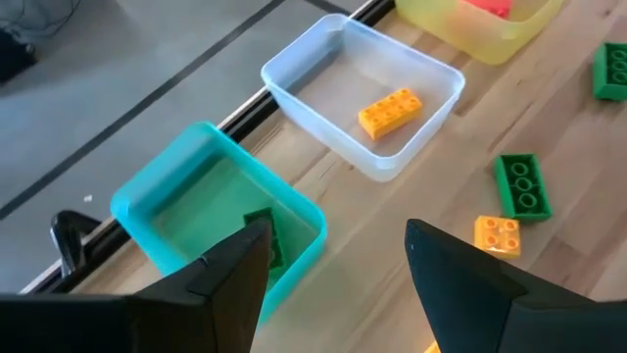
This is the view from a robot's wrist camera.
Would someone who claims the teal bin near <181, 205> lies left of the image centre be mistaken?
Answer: no
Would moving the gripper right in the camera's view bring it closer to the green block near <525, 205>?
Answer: yes
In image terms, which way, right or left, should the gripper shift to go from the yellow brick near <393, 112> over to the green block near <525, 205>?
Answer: right
